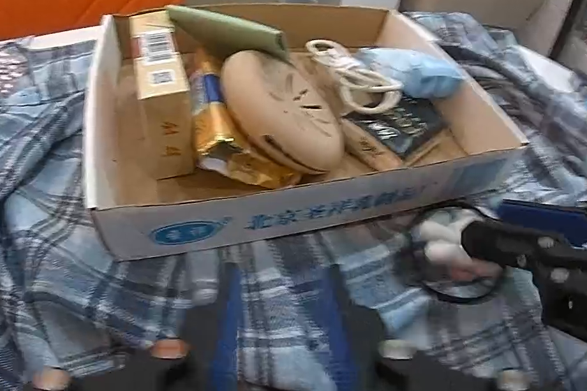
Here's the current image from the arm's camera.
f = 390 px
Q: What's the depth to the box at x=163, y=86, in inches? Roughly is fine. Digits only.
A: 7
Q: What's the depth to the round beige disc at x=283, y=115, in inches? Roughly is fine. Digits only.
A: 7
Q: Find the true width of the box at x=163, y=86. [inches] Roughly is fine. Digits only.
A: 1
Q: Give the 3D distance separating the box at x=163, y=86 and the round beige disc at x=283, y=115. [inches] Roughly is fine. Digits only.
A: 2
